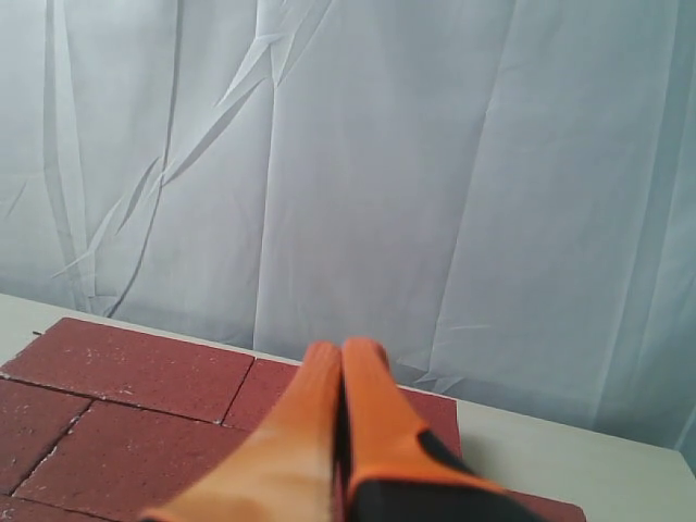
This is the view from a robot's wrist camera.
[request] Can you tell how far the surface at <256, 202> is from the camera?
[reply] 69.2 cm or so.
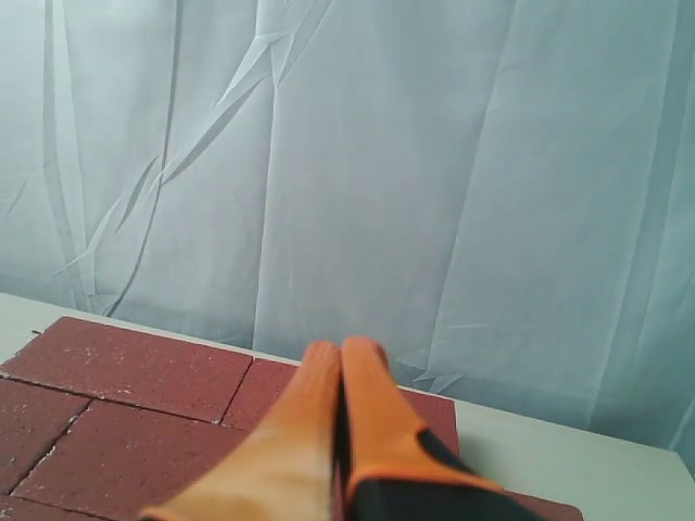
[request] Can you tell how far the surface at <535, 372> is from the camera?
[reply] 69.5 cm or so.
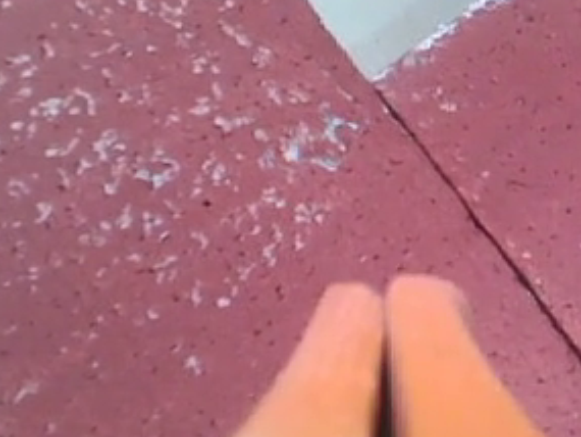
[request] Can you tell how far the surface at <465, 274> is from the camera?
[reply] 25.9 cm or so.
